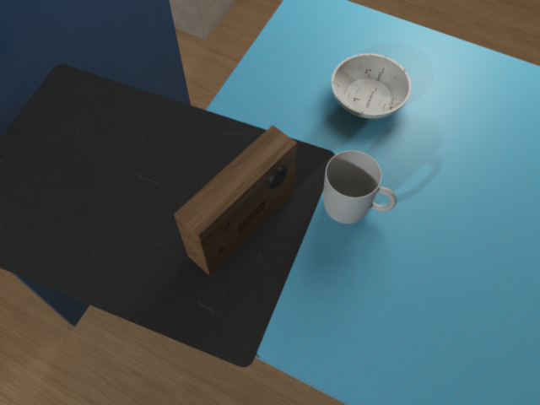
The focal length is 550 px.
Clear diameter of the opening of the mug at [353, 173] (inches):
3.1 inches
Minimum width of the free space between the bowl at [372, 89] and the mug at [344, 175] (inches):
4.4 inches
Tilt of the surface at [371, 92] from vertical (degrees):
90°
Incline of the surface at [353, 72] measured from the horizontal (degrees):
44°
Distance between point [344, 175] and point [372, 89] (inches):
7.8 inches
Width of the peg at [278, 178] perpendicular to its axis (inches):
1.4 inches
